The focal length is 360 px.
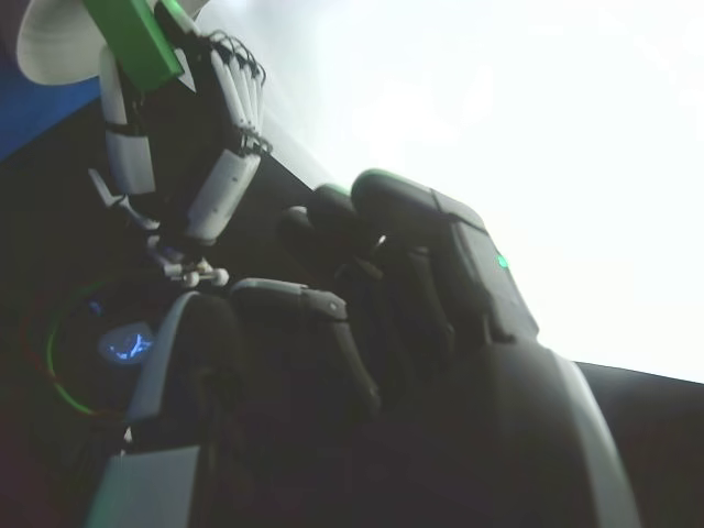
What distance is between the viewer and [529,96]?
35.7 cm

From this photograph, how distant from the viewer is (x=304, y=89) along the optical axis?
45.5 cm

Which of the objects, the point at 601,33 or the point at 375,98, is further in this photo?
the point at 375,98

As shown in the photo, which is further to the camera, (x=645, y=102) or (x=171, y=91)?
(x=171, y=91)

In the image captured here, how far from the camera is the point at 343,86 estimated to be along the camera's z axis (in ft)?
1.410

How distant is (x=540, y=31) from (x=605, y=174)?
0.546 ft

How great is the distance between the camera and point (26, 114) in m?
0.299

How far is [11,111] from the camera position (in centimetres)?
27.6

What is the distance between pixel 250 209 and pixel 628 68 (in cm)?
46.9

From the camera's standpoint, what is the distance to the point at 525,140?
0.395m

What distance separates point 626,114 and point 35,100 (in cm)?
52.2

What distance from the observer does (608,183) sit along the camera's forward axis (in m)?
0.396

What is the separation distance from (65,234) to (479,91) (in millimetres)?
465

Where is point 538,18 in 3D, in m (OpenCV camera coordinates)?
(0.137, -0.223, 0.303)

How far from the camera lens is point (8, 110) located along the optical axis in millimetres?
272

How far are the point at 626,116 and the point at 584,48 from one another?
78 millimetres

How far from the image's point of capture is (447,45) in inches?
13.73

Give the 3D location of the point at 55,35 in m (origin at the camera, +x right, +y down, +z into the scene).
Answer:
(-0.206, -0.158, 0.224)

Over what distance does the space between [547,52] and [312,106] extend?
10.97 inches

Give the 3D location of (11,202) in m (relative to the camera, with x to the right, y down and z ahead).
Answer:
(-0.361, -0.077, 0.348)
